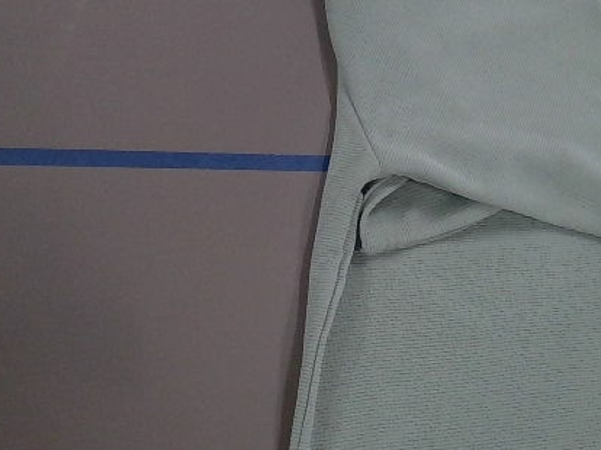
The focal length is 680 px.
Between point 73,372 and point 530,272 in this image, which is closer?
point 73,372

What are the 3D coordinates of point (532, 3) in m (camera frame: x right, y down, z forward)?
(0.151, -0.144, 0.445)

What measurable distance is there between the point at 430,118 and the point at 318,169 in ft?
0.250

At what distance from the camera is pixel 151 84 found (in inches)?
15.51

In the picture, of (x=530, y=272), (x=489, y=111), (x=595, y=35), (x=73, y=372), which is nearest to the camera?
(x=73, y=372)

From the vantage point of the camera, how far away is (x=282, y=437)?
0.340m

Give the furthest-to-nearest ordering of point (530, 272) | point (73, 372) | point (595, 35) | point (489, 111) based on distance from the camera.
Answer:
point (595, 35) > point (489, 111) > point (530, 272) > point (73, 372)

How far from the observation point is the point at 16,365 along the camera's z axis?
33.8cm

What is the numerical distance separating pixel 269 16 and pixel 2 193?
7.24 inches

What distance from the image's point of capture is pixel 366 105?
0.405 meters

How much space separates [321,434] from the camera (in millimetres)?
340

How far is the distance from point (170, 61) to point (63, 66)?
0.059 meters

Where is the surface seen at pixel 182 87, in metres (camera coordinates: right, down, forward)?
(-0.067, -0.078, 0.396)

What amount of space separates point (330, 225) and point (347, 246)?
0.050 feet

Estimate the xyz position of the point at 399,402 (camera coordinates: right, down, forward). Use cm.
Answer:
(5.3, 9.4, 35.1)

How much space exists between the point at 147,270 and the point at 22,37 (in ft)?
0.503

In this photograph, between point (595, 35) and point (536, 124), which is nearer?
point (536, 124)

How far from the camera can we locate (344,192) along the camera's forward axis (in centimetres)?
38.4

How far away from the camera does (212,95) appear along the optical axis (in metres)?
0.397

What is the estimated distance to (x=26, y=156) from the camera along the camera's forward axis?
14.65 inches

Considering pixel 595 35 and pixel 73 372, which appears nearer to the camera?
pixel 73 372

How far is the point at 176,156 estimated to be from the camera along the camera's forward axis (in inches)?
15.04

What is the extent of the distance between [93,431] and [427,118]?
0.254 metres
